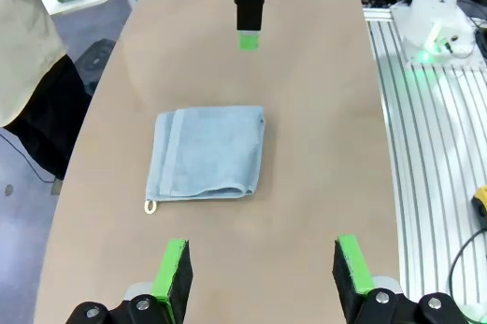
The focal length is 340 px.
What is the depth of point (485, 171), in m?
0.63
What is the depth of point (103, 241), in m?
0.52
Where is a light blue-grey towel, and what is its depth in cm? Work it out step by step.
Pixel: (206, 156)
Edges: (152, 155), (261, 151)
Apparent size = √((261 - 152)² + (155 - 151)²) = 109 px
True size ≈ 19.2 cm
Distance = focal length × true size / apparent size = 340 × 19.2 / 109 = 59.9 cm
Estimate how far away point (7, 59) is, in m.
0.69
